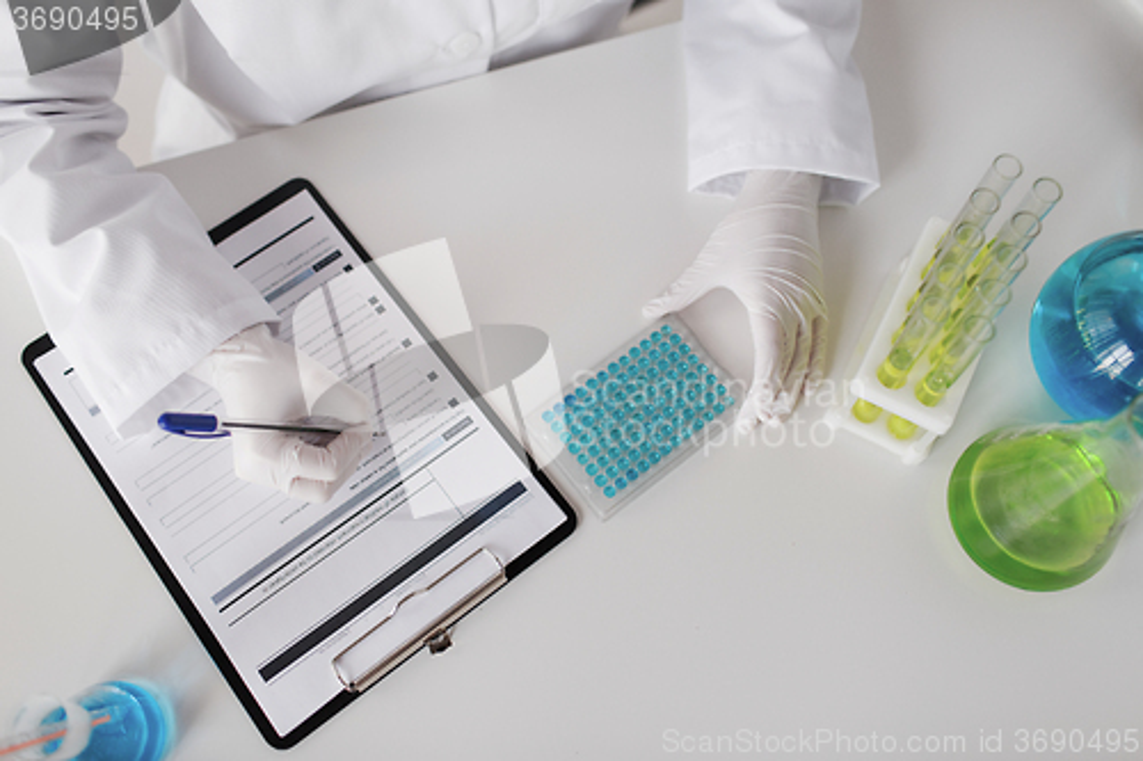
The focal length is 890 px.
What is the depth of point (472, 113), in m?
0.703
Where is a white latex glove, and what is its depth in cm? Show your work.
Position in the image: (766, 286)
Opposite edges: (762, 172), (773, 419)
Size in pixels = sqrt((773 - 762)^2 + (419 - 172)^2) = 247 px
Actual size ≈ 17.5 cm
Distance from the camera = focal length * actual size / size in pixels = 890 * 17.5 / 247 = 63.1 cm
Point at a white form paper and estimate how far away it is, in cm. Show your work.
Position in the image: (376, 513)
Opposite edges: (280, 732), (348, 243)
Size in pixels = sqrt((348 - 280)^2 + (732 - 243)^2) = 494 px
Actual size ≈ 32.4 cm
Distance from the camera = focal length * actual size / size in pixels = 890 * 32.4 / 494 = 58.4 cm
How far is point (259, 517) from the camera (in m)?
0.581
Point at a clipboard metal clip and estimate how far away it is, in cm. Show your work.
Position in the image: (419, 620)
Opposite edges: (339, 679), (499, 561)
Size in pixels = sqrt((499 - 339)^2 + (679 - 561)^2) = 199 px
Actual size ≈ 12.4 cm
Distance from the camera = focal length * actual size / size in pixels = 890 * 12.4 / 199 = 55.5 cm
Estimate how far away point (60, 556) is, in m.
0.578
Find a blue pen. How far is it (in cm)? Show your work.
Position in the image: (227, 426)
Opposite edges: (158, 423), (376, 433)
Size in pixels = sqrt((376 - 158)^2 + (433 - 423)^2) = 218 px
Actual size ≈ 13.4 cm
Distance from the camera = focal length * actual size / size in pixels = 890 * 13.4 / 218 = 54.7 cm
